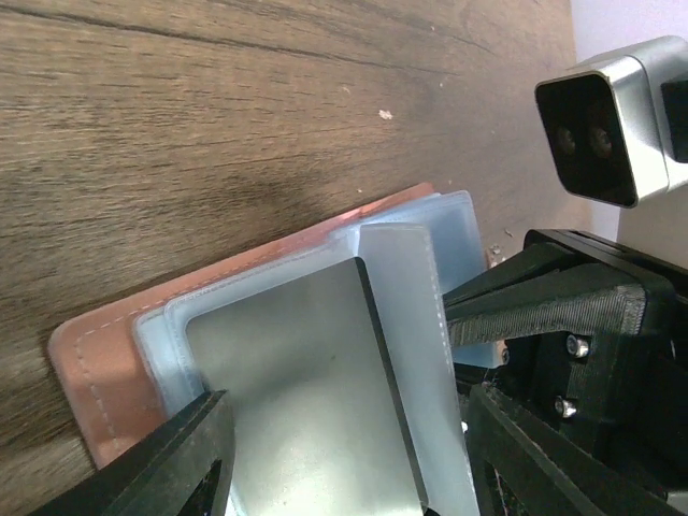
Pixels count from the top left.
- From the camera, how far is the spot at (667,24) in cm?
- ~50.1 centimetres
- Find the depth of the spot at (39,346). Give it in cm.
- ~7.6 centimetres
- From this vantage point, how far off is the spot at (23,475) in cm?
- ~7.4 centimetres
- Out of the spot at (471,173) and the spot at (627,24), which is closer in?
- the spot at (471,173)
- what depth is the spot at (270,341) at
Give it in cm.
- ~11.4 centimetres
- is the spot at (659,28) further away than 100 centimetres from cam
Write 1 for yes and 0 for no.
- 0
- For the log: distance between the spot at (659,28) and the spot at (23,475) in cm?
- ~69.1 centimetres
